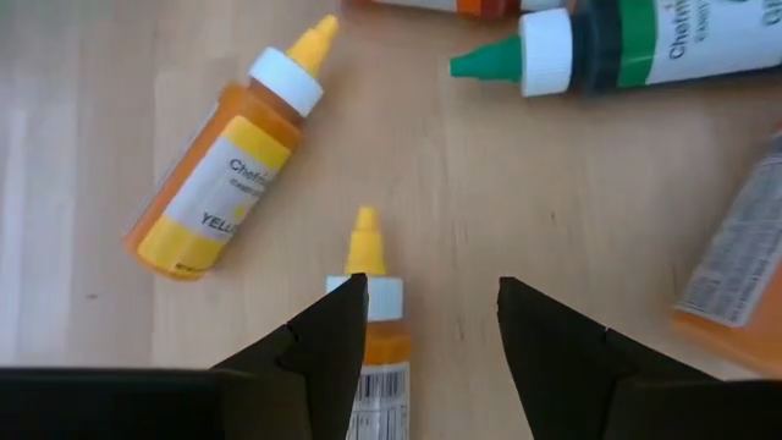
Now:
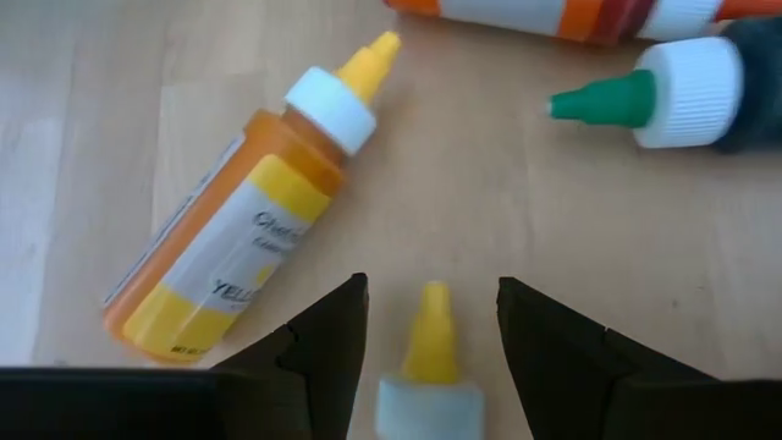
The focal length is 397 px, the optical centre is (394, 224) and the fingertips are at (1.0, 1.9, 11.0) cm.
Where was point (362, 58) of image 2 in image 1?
[308, 37]
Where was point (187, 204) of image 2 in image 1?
[180, 156]
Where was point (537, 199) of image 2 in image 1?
[451, 144]
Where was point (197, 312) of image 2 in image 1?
[192, 238]
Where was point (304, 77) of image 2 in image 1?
[262, 56]
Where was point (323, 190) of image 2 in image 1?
[283, 143]
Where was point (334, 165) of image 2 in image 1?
[290, 124]
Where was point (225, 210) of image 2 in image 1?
[207, 159]
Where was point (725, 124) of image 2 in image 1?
[570, 73]
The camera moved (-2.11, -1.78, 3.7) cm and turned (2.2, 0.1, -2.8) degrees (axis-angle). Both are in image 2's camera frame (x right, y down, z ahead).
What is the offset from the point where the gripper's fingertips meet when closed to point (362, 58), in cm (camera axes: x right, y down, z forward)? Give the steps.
In image 1: (308, 37)
Lens distortion: small
Without the rotation = (308, 37) rotated by (-2.2, -0.1, 2.8) degrees = (317, 51)
Parallax in x = 317 - 362 = -45 px
Pixels from centre = 317 - 394 = -77 px
Depth = (focal length * move right - pixels from centre * move ahead) / parallax = (397 * (-2.11) - (-77) * 3.7) / (-45) = (-837.67 - (-284.9)) / (-45) = -552.77 / (-45) = 12.3 cm
Right of the camera = (x - centre x) * depth / focal length = (362 - 394) * 12.3 / 397 = -1.0 cm
Down from the camera = (y - centre y) * depth / focal length = (58 - 224) * 12.3 / 397 = -5.1 cm
From the fingertips = (right, down, depth) - fingertips = (-1.0, -5.1, 12.3) - (1.0, 1.9, 11.0) = (-2.0, -7.0, 1.3) cm
If I closed now, would that point be between the fingertips? no
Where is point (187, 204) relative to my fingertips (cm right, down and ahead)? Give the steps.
In image 1: (180, 156)
Lens distortion: small
Without the rotation = (180, 156) rotated by (-2.2, -0.1, 2.8) degrees = (184, 161)
Parallax in y = 161 - 204 = -43 px
Pixels from centre = 161 - 224 = -63 px
Depth = (focal length * move down - pixels from centre * move ahead) / parallax = (397 * (-1.78) - (-63) * 3.7) / (-43) = (-706.66 - (-233.1)) / (-43) = -473.56 / (-43) = 11.0 cm
Right of the camera = (x - centre x) * depth / focal length = (187 - 394) * 11.0 / 397 = -5.7 cm
Down from the camera = (y - centre y) * depth / focal length = (204 - 224) * 11.0 / 397 = -0.6 cm
From the fingertips = (right, down, depth) - fingertips = (-5.7, -0.6, 11.0) - (1.0, 1.9, 11.0) = (-6.7, -2.5, 0.0) cm
If I closed now, would that point be between the fingertips? no
